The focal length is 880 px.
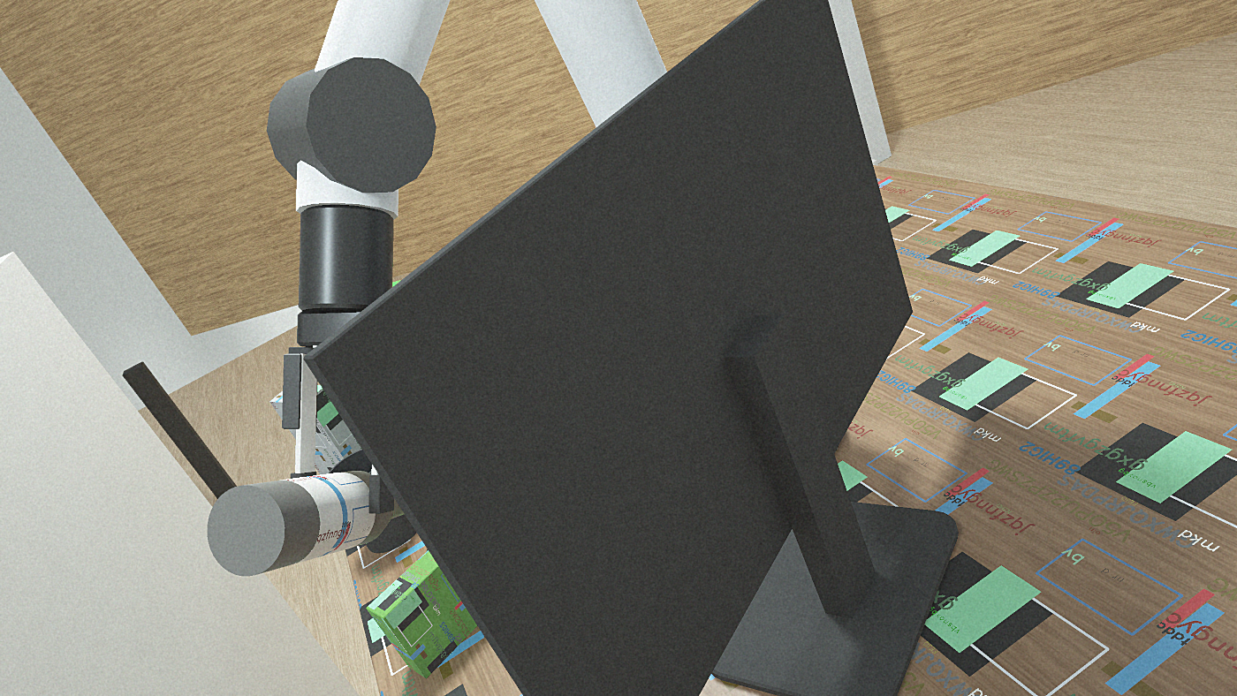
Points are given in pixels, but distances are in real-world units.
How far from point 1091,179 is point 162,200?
5213mm

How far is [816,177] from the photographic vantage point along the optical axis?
2.474ft

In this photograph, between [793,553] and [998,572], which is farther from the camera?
[793,553]

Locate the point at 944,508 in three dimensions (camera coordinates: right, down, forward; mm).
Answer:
(303, 149, 818)

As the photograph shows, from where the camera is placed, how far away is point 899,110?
425.2cm

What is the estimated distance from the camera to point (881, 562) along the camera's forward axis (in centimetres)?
78.0

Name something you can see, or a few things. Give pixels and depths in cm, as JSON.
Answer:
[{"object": "monitor", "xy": [663, 392], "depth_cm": 58.3}]

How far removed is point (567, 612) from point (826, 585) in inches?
11.93

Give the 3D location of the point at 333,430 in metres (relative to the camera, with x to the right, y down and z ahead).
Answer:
(-0.385, 0.112, 1.194)

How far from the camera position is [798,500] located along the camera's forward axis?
2.255ft

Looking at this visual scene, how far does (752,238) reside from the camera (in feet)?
2.204

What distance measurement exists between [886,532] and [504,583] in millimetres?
456

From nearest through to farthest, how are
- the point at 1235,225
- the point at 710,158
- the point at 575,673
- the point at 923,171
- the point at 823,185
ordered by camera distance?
1. the point at 575,673
2. the point at 710,158
3. the point at 823,185
4. the point at 1235,225
5. the point at 923,171

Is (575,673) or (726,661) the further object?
(726,661)

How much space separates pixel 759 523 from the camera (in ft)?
2.217

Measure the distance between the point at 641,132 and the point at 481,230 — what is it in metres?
0.156

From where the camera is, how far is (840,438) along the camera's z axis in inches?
30.89

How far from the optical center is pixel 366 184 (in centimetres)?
67.8
